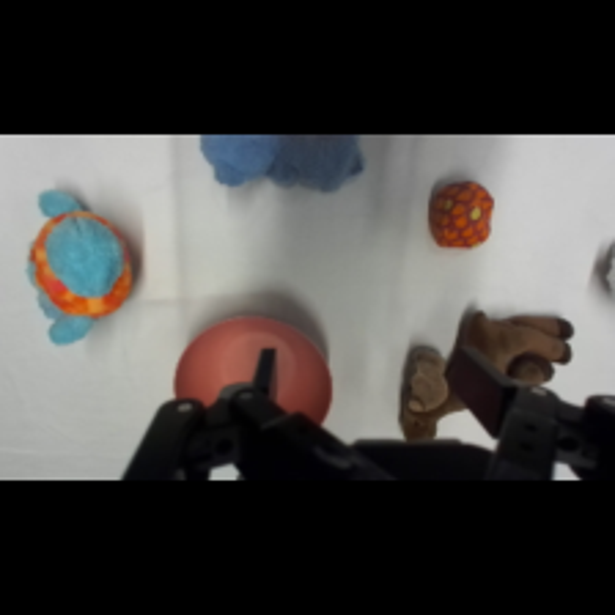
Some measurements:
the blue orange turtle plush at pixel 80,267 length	132 millimetres.
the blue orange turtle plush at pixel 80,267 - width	94 millimetres.
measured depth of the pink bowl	418 millimetres.
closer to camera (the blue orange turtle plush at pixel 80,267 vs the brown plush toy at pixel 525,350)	The blue orange turtle plush.
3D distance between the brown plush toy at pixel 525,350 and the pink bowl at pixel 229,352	347 millimetres.
